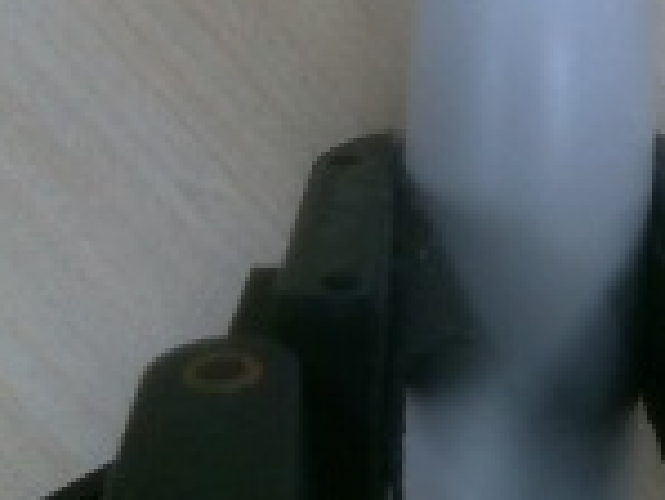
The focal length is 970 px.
| camera-to-pixel (x=604, y=6) distance (meters) | 0.077 |
| real distance pixel (x=386, y=118) to pixel (x=403, y=216) (meters) | 0.025 |
| sensor-to-pixel (x=403, y=216) distance (meters) | 0.089 |
| pixel (x=176, y=426) depth value (meters) | 0.067 |
| farther-by pixel (x=11, y=412) vs pixel (x=560, y=64) (meters) | 0.052 |
| distance camera to pixel (x=87, y=220) (meters) | 0.120 |
| point-to-point distance pixel (x=176, y=426)–pixel (x=87, y=220) (meters) | 0.059 |
